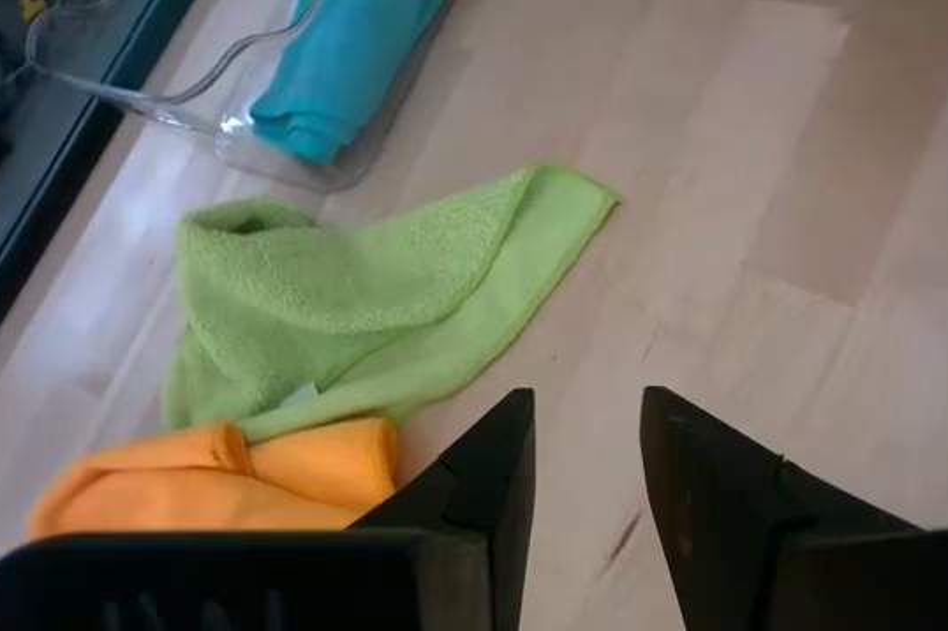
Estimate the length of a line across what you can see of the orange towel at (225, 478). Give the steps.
True span ~ 16.0 cm
Opposite edges: (51, 487), (391, 471)
Span in pixels = sqrt((391 - 51)**2 + (487 - 471)**2) = 340 px
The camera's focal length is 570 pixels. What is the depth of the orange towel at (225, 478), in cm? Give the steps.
Distance = focal length * true span / span in pixels = 570 * 16.0 / 340 = 26.8 cm
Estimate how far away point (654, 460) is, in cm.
9.3
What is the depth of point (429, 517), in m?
0.060
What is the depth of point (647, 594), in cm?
22.2
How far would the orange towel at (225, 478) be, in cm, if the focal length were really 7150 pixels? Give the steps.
Distance = focal length * true span / span in pixels = 7150 * 16.0 / 340 = 336.5 cm
